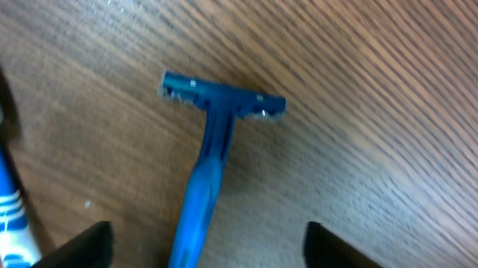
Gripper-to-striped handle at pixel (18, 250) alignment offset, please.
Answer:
7 centimetres to the left and 1 centimetre down, then it's aligned.
